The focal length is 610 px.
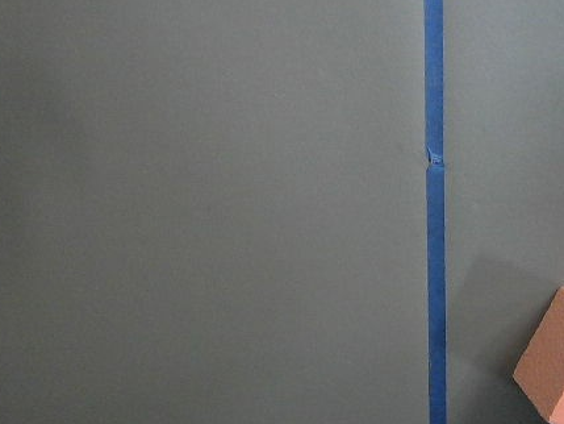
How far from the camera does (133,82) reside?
0.34 meters

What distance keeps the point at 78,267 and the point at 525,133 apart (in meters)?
0.26

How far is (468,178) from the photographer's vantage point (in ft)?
1.09

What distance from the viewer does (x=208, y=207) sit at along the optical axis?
348 millimetres

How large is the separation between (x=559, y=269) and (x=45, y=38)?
1.028 feet

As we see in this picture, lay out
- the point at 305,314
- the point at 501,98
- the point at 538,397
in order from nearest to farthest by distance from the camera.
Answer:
the point at 538,397, the point at 501,98, the point at 305,314

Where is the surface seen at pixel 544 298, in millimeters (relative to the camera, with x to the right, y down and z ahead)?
(148, 49, 338)

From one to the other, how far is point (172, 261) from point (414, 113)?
6.28 inches

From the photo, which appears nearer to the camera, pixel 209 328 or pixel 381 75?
pixel 381 75

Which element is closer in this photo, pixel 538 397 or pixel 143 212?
pixel 538 397

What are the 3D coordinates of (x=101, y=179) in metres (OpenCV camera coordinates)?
(-0.101, -0.018, 0.352)

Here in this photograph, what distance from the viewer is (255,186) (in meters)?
0.34

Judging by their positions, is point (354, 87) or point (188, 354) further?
point (188, 354)

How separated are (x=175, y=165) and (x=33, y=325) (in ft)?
0.42

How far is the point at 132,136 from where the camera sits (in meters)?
0.35

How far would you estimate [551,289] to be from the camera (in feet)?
1.11

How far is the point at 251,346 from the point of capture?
357 millimetres

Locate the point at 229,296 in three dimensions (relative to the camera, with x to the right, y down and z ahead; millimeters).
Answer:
(-30, 49, 354)

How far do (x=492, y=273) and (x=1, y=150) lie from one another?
0.28m

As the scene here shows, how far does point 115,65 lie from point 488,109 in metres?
0.21

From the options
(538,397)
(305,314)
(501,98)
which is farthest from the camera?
(305,314)

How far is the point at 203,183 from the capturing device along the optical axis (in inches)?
13.65

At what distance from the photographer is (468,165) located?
0.33 meters
